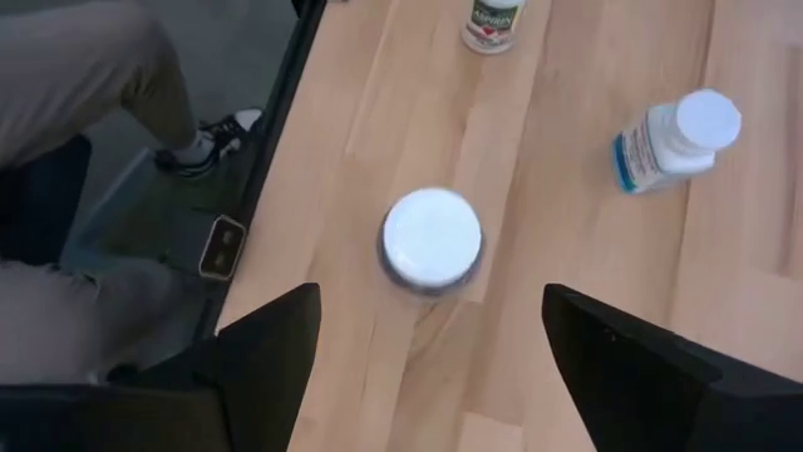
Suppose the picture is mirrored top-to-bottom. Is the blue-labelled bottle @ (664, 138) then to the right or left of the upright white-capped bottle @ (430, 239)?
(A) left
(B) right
B
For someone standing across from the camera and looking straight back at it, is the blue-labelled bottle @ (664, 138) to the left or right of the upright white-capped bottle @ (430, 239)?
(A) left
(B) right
A
